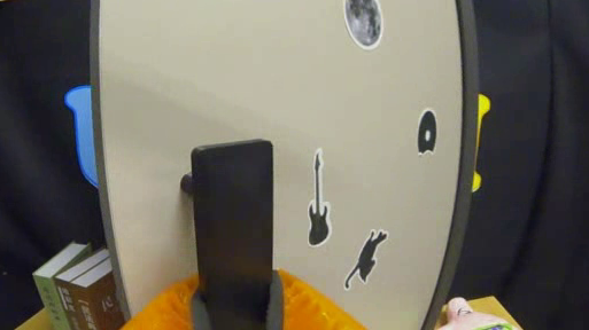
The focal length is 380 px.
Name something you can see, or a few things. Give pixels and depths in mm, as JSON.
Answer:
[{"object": "door handle", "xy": [231, 214], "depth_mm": 121}]

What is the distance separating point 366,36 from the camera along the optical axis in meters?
0.22

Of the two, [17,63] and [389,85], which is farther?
[17,63]

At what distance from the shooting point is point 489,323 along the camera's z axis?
1.963 feet

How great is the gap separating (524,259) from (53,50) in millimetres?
1505

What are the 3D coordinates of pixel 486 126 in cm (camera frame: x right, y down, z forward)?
(51.7, -9.4, 88.5)

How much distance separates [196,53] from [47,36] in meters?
0.76

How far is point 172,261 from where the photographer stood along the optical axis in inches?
5.68

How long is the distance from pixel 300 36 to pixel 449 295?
114.8 cm

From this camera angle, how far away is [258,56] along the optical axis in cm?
16.1

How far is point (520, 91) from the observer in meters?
0.87

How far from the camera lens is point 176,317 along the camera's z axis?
10.6 cm

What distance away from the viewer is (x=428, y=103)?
0.969ft

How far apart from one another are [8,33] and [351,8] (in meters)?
0.86

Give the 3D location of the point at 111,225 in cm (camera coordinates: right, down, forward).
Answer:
(-6.7, 2.8, 12.5)

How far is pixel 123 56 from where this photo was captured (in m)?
0.12

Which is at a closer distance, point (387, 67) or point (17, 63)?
point (387, 67)

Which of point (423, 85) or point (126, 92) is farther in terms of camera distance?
point (423, 85)
